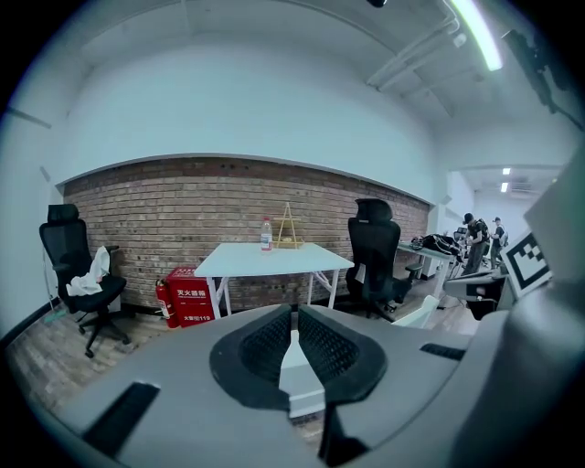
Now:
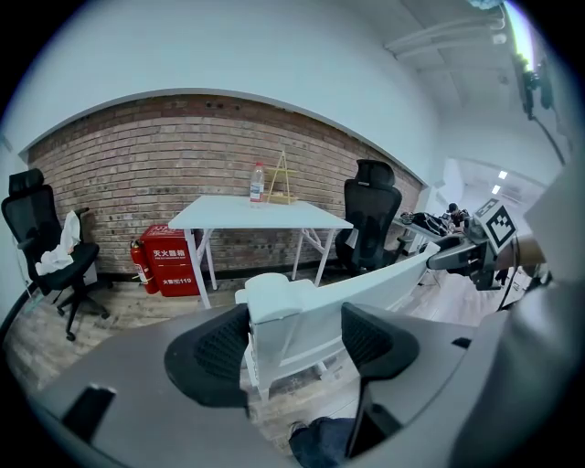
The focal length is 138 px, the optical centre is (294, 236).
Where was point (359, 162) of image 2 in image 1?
[358, 201]
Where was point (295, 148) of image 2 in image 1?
[299, 196]
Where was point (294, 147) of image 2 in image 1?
[298, 196]
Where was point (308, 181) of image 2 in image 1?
[314, 224]
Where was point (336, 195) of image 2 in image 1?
[342, 232]
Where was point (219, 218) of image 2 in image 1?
[236, 267]
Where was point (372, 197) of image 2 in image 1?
[373, 233]
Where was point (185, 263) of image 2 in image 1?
[205, 302]
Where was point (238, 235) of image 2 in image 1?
[253, 278]
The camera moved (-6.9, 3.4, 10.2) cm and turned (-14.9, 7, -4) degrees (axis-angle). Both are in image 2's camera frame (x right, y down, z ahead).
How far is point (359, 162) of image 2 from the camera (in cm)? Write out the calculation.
Same point in image 1: (358, 201)
Lens distortion: too large to triangulate
Depth by eye ≈ 89.7 cm
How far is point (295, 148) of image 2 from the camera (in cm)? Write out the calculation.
Same point in image 1: (299, 196)
Lens distortion: too large to triangulate
Depth by eye ≈ 96.7 cm
